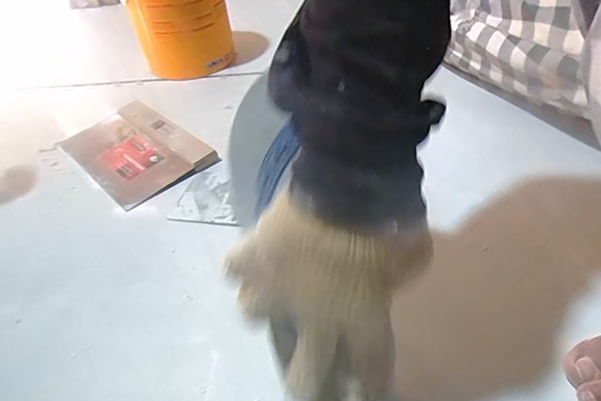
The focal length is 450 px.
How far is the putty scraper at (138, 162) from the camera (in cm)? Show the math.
Endpoints: (58, 143), (218, 160)
Actual size ≈ 20.2 cm
Apparent size = √((218 − 58)² + (160 − 143)²) = 161 px
Distance = focal length × actual size / apparent size = 450 × 20.2 / 161 = 56.5 cm
